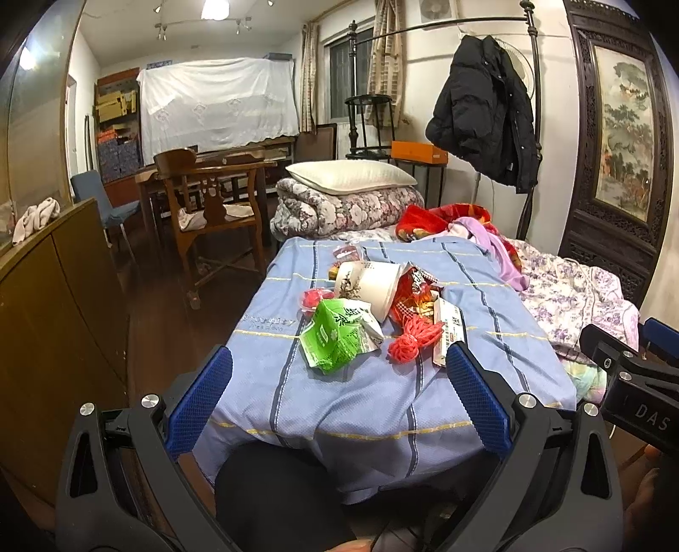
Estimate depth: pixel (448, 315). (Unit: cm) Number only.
33.0
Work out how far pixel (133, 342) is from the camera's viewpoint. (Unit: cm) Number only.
93.4
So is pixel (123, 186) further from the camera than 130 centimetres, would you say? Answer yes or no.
yes
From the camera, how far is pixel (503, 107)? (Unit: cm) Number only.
81.3
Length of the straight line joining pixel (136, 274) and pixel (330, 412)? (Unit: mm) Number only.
2007
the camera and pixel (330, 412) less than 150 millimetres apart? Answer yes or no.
no
